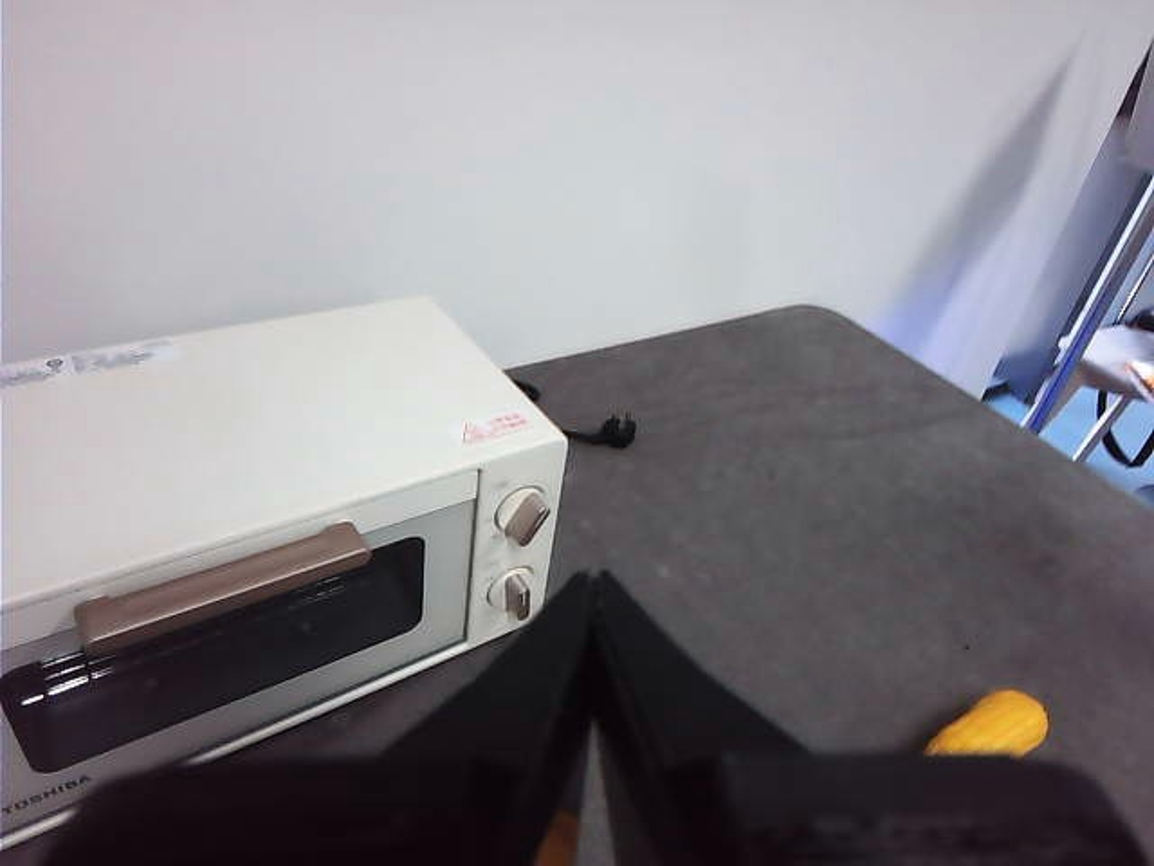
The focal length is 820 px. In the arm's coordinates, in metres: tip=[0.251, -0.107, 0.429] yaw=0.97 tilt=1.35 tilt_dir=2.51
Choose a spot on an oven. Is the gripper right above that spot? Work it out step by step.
Oven: pixel (269, 488)
Spot straight below the gripper: below the image
Gap right in the image ≈ -0.152 m
Gap up in the image ≈ 0.270 m
Image right, in the arm's axes = (cos(yaw), sin(yaw)) = (cos(0.97), sin(0.97)) = (0.565, 0.825)
Image up, in the arm's axes = (-sin(yaw), cos(yaw)) = (-0.825, 0.565)
Move = gap right * image right + gap up * image up = -0.152 * (0.565, 0.825) + 0.270 * (-0.825, 0.565) = (-0.309, 0.027) m
Target = tip + move = (0.251, -0.107) + (-0.309, 0.027) = (-0.058, -0.080) m
Length of the move = sqrt((-0.309)^2 + 0.027^2) = 0.310 m
Lined up (within 0.02 m)? 0.310 >= 0.02, so no
